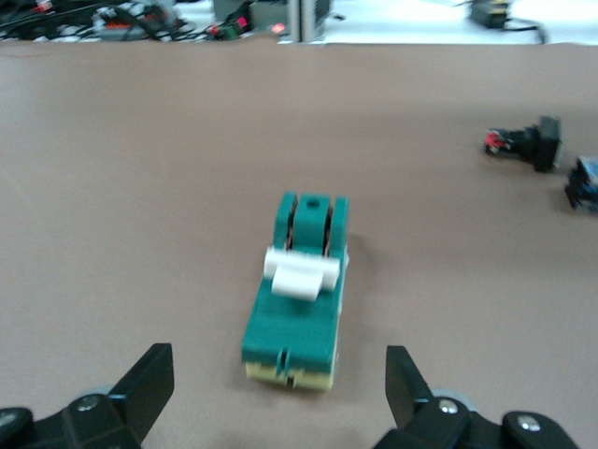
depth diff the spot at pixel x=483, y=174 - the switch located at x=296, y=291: 153 millimetres
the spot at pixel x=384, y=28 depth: 760 millimetres
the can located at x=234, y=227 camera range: no can visible
